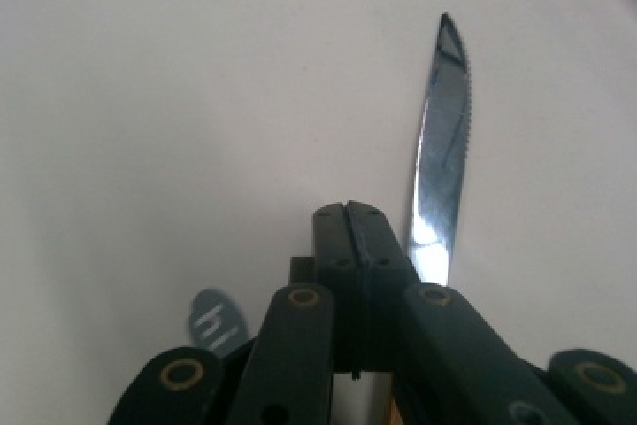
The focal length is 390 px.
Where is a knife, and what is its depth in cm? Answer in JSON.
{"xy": [441, 167], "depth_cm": 12.4}
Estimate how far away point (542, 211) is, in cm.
11.9
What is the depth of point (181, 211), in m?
0.13
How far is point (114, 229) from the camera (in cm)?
12.9
